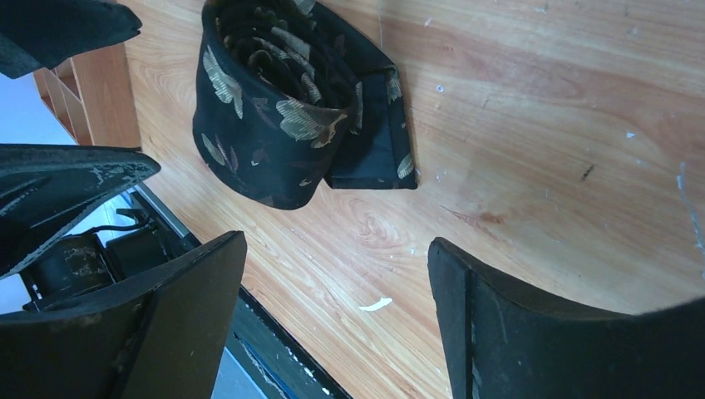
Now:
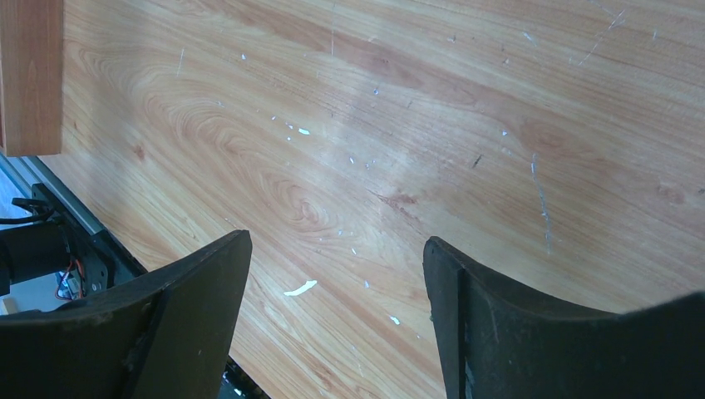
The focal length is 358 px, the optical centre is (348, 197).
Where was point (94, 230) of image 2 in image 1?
[182, 234]
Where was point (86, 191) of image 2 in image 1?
[169, 199]
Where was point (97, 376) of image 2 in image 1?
on the gripper
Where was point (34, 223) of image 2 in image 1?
[137, 230]
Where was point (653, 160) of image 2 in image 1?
out of view
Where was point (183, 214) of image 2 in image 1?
[252, 223]
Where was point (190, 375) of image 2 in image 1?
on the gripper
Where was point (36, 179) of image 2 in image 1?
[133, 189]
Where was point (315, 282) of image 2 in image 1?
[390, 299]
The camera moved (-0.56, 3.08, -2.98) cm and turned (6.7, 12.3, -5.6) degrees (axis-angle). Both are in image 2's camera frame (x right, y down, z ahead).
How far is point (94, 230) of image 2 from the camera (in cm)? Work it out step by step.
Match in image 1: (182, 234)
Lens distortion: small
With the camera's turn undone = (182, 234) rotated by (-6.7, -12.3, 5.6) degrees = (66, 262)
Disparity in y = 262 − 230 = 32 px
Pixels from centre = 262 − 197 = 65 px
Depth = (focal length × move down − pixels from centre × move ahead) / disparity = (358 × 3.08 − 65 × (-2.98)) / 32 = (1102.64 − (-193.7)) / 32 = 1296.34 / 32 = 40.5 cm
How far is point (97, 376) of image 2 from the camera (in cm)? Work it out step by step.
Match in image 1: it moves with the camera, so can't triangulate
Depth by eye ≈ 6.2 cm
